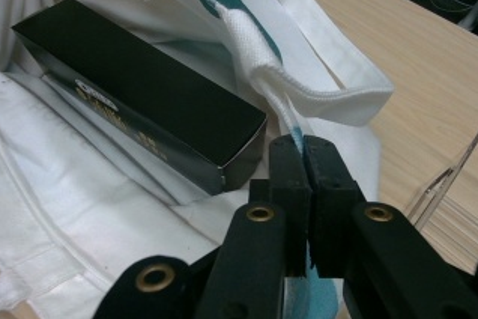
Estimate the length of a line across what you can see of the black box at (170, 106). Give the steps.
Physical size ~ 19.3 cm
Opposite edges: (35, 13), (256, 166)
Apparent size = sqrt((256 - 35)**2 + (166 - 13)**2) = 269 px
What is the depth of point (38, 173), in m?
0.20
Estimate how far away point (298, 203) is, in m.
0.08
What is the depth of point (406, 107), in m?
0.30
